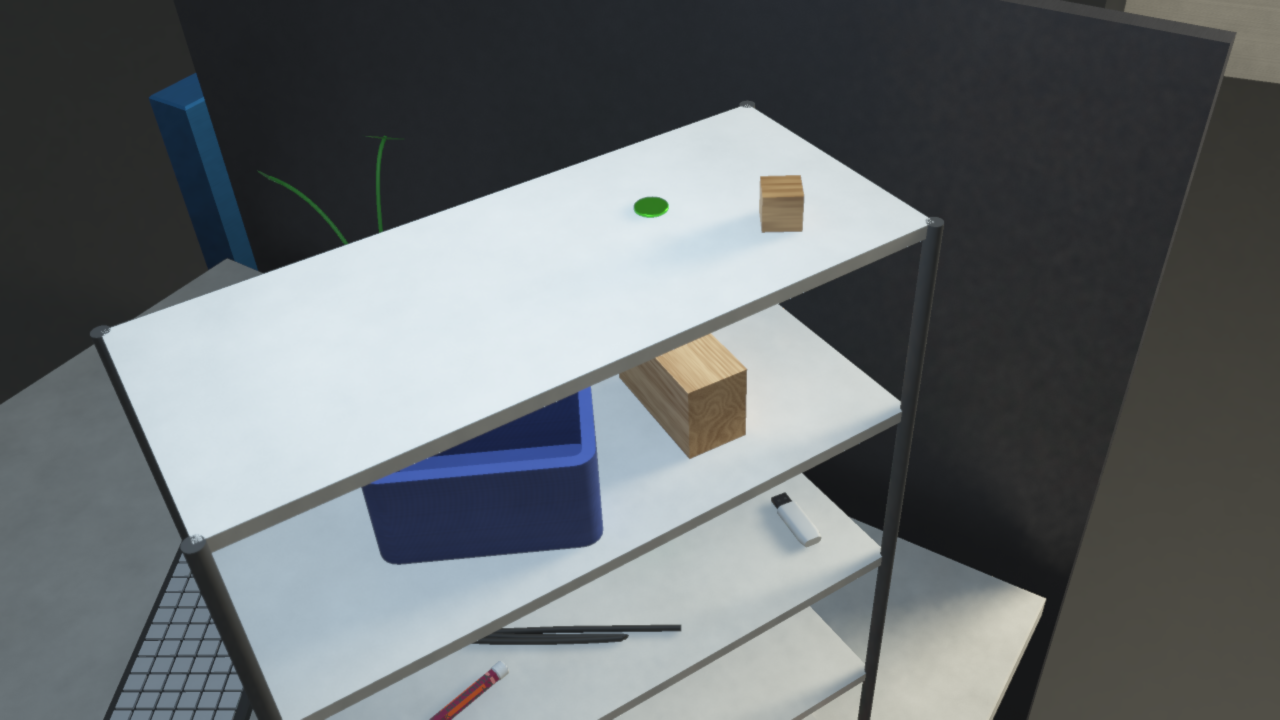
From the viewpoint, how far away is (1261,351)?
7.854 ft

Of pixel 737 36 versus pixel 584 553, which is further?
pixel 737 36

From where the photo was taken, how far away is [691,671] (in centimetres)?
73.6

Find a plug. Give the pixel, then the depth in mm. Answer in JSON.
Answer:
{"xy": [796, 520], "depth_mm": 812}

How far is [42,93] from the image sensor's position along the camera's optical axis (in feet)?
11.793

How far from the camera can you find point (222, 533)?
1.545 ft

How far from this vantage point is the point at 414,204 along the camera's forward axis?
1.393m

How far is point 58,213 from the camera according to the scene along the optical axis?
3.033m

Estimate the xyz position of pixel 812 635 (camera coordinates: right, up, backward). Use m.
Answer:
(0.137, -0.219, -0.910)

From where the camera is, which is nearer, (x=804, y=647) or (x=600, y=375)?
(x=600, y=375)

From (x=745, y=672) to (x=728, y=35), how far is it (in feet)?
1.768

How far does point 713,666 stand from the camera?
0.892 meters

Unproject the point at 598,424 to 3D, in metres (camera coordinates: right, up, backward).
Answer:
(-0.026, -0.040, -0.710)

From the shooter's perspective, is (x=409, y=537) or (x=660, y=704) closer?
(x=409, y=537)

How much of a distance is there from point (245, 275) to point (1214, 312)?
2.017m

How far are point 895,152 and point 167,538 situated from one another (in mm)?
842

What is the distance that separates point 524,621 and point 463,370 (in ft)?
0.917

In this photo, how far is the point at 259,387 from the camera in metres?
0.540
